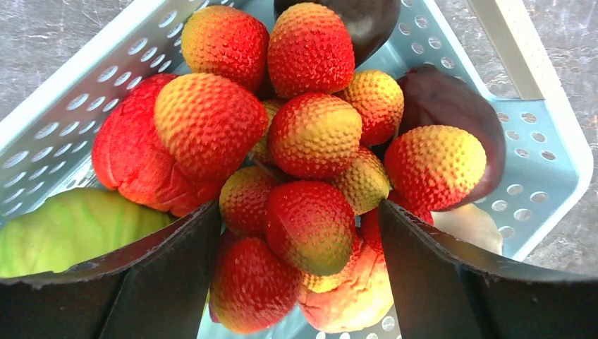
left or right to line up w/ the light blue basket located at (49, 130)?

left

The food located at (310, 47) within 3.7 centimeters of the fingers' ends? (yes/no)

no

